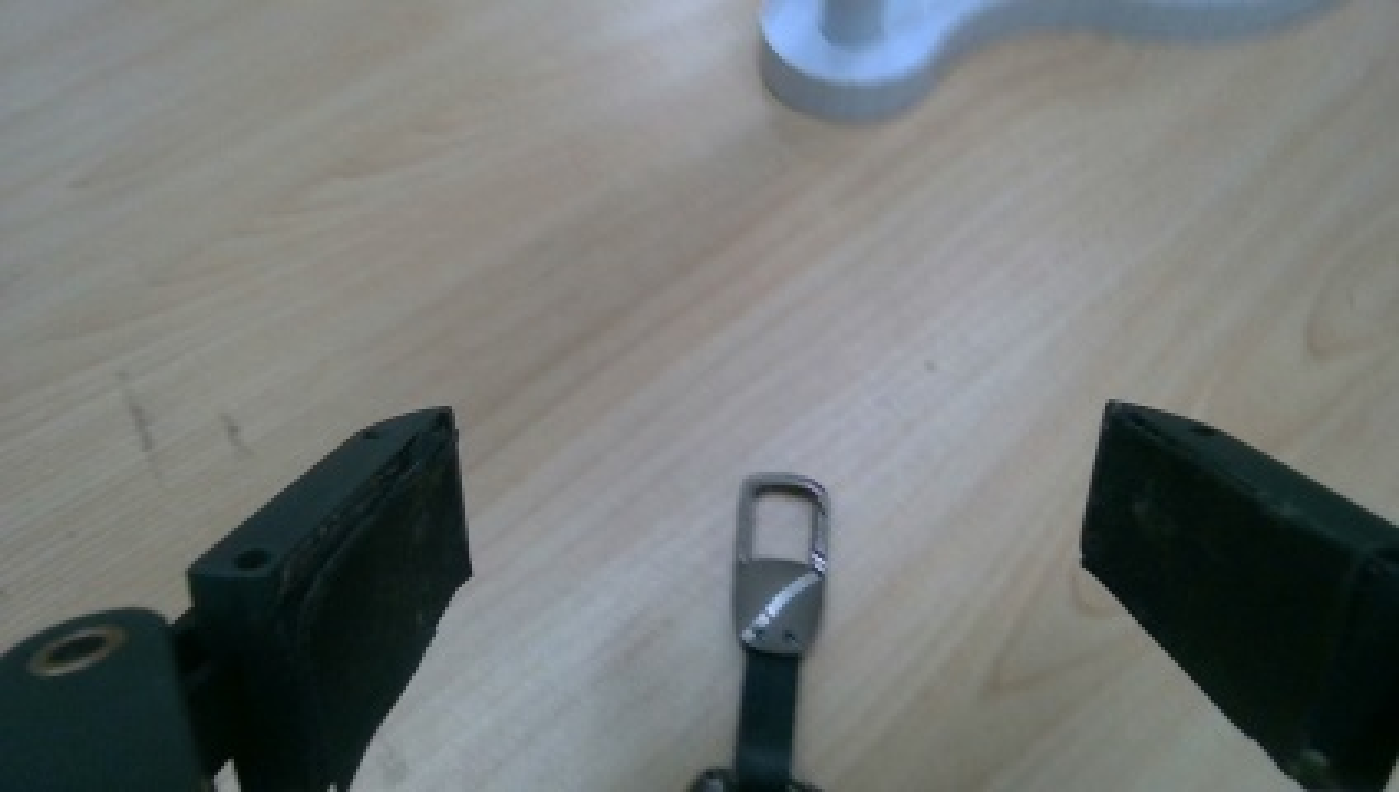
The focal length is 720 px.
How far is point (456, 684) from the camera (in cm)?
16.5
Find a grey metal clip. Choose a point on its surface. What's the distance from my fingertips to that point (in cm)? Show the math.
Where the fingertips would meet: at (761, 443), depth ~ 11.4 cm
Grey metal clip: at (780, 585), depth ~ 16.4 cm
Ahead = object depth - fingertip depth = 16.4 - 11.4 = 5.0 cm
Right of the fingertips ~ 0.9 cm
Down from the fingertips ~ 3.6 cm
Distance = sqrt(ahead**2 + right**2 + down**2) = sqrt(5.0**2 + 0.9**2 + 3.6**2) = 6.2 cm
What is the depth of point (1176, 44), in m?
0.237
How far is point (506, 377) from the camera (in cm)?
19.8
